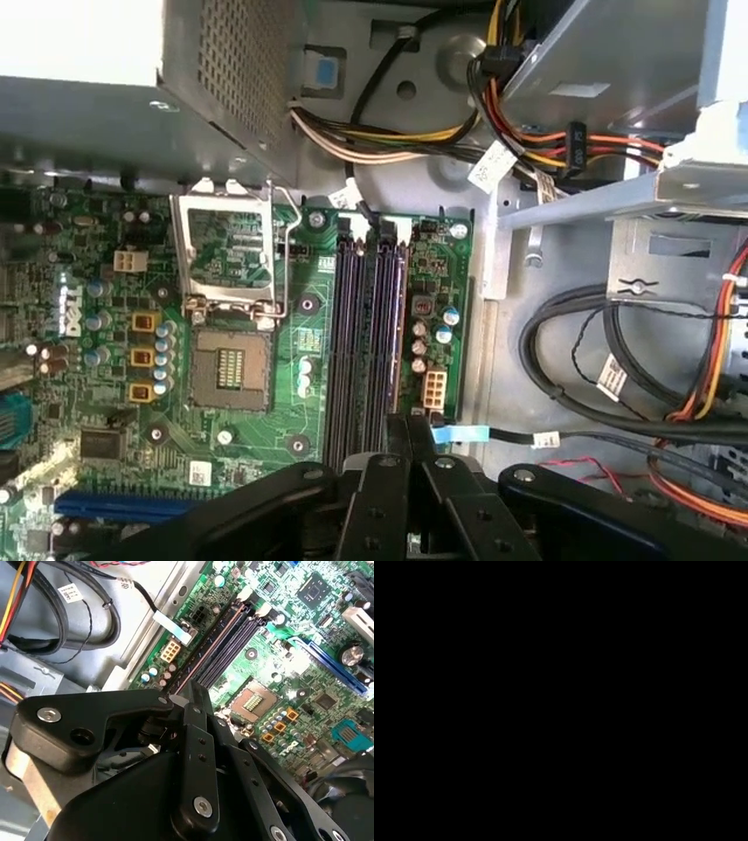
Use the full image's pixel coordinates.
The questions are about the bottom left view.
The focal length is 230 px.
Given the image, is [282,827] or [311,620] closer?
[282,827]

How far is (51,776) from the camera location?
0.064 metres

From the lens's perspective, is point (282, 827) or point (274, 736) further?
point (274, 736)

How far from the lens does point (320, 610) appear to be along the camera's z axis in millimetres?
207

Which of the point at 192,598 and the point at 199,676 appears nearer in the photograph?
the point at 192,598

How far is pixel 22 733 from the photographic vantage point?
0.065m

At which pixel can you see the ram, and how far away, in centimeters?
(214, 643), 18.6 centimeters

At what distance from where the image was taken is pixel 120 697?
0.319 ft

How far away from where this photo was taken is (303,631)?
0.705ft

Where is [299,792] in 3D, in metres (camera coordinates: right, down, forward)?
(0.046, 0.038, 0.094)

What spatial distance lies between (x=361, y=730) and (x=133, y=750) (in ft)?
0.863

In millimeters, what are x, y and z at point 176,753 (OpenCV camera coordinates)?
(-4, 21, 91)

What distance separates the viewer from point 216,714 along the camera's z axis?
0.829 feet

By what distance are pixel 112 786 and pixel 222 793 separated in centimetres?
3.7

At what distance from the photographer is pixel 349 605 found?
0.205 m

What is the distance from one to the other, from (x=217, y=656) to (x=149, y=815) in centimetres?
17.7

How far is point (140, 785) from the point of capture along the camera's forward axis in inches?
2.70

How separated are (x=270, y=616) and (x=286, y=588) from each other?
0.107 feet
